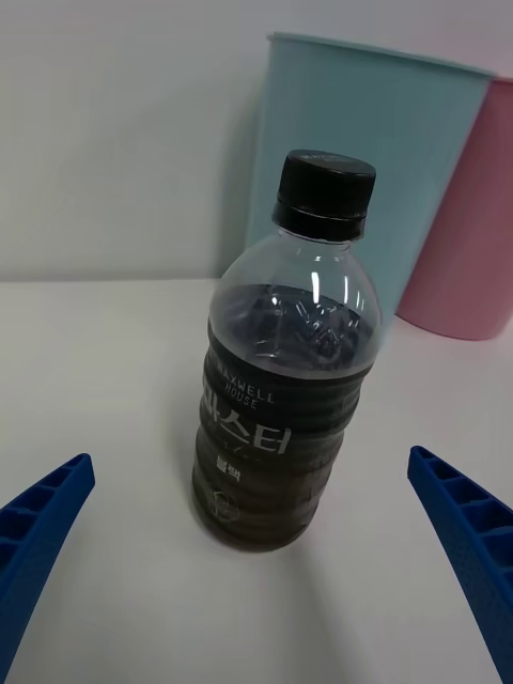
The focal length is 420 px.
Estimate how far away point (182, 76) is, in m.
0.34
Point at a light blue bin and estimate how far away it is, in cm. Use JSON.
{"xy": [414, 124], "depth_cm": 25.5}
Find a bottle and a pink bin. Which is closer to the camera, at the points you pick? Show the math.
Bottle: pixel (293, 338), depth ≈ 14.3 cm
Pink bin: pixel (465, 271), depth ≈ 39.3 cm
Comparison: 14.3 < 39.3
Closer: bottle
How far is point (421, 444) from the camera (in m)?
0.29
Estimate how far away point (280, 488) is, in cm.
17.9
